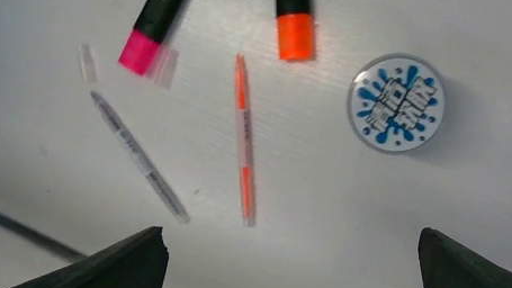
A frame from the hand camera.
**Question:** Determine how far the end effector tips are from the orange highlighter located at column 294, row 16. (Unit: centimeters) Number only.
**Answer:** 23.5

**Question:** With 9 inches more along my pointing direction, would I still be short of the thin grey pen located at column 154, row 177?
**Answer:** no

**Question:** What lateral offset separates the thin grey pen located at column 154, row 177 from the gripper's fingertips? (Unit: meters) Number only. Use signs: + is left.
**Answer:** 0.134

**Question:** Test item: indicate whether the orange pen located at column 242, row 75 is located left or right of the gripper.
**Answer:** left

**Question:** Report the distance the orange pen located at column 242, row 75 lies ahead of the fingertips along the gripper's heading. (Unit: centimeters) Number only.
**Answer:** 22.2

